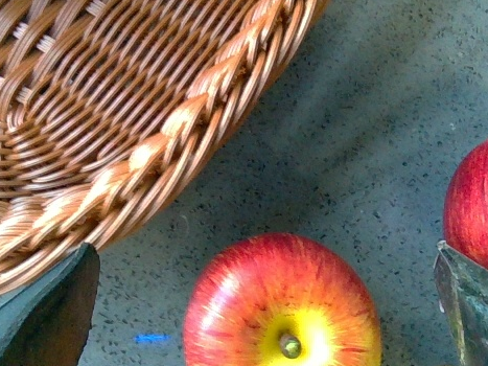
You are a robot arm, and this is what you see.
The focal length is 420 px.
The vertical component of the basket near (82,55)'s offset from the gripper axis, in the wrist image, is 1.6cm up.
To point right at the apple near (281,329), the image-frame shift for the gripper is down.
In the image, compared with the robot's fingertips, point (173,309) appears lower.
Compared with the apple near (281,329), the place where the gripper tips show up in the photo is higher.
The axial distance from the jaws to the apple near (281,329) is 1.6cm.
